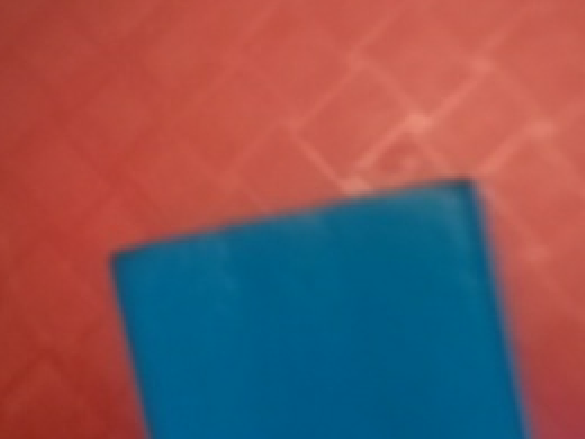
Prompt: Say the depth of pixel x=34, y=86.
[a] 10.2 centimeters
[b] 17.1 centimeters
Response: [a]

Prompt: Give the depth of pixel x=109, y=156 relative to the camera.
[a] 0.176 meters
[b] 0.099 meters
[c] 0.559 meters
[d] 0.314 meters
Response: [b]

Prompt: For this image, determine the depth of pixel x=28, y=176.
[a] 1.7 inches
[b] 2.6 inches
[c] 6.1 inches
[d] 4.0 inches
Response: [d]

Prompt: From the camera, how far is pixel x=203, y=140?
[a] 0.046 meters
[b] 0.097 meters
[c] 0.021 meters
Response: [b]

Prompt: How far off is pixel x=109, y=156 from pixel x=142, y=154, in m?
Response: 0.004 meters.

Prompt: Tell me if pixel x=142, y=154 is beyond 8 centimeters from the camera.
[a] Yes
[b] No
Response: [a]

